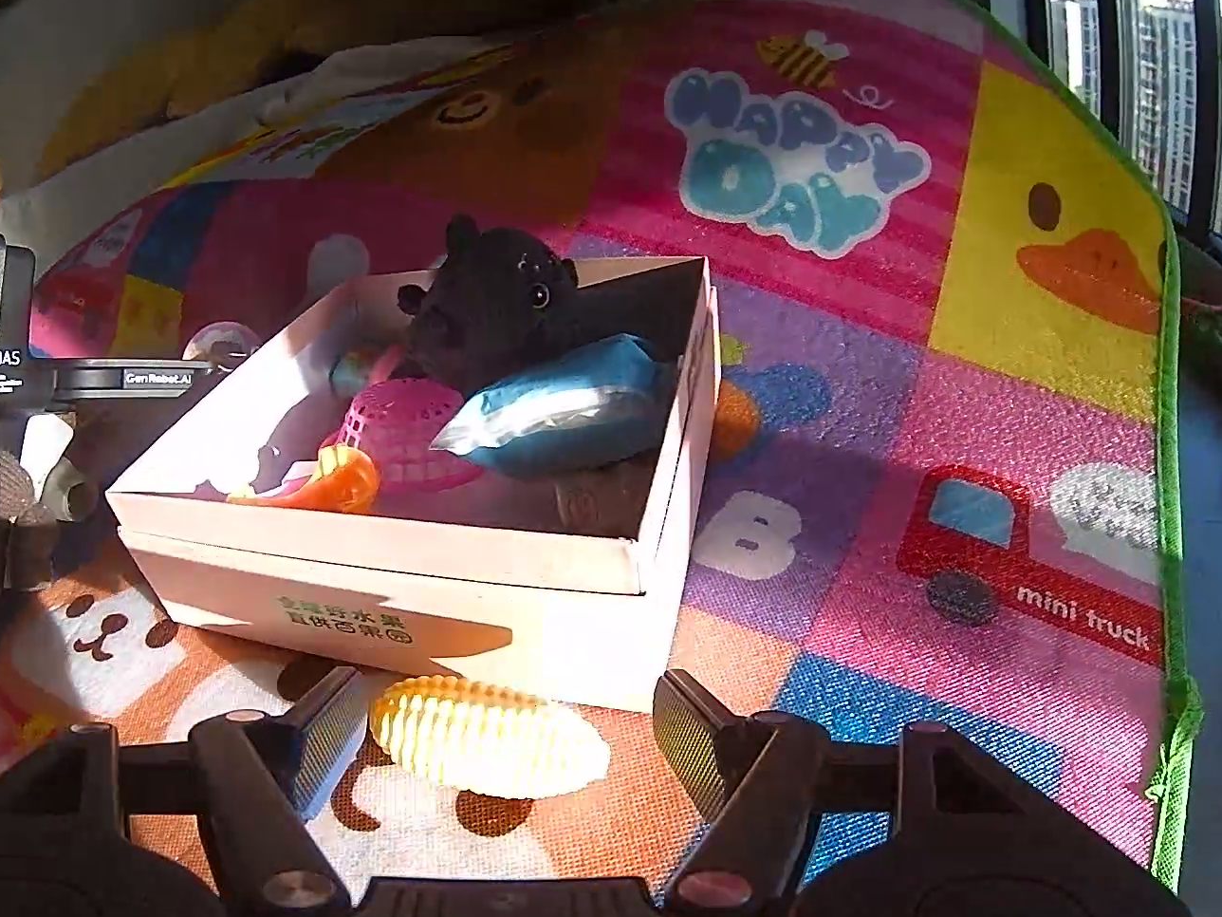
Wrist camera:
Q1. Suppose the image is cut in two down the middle and only the left piece is saved. Is the part of the pink basket located at (394, 420) in the saved piece?
A1. Yes

Q2. A curtain drawn sideways across the camera's view hides the blue pouch sooner than the orange toy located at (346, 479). Was it drawn from the left or right?
A2. Right

Q3. Which way would a fan aimed from the orange toy at the blue pouch push the air, left or right as seen by the camera?
A3. Right

Q4. Viewed in portrait after an anticlockwise quarter-turn, does the pink basket located at (394, 420) lie toward the top or bottom?
A4. Bottom

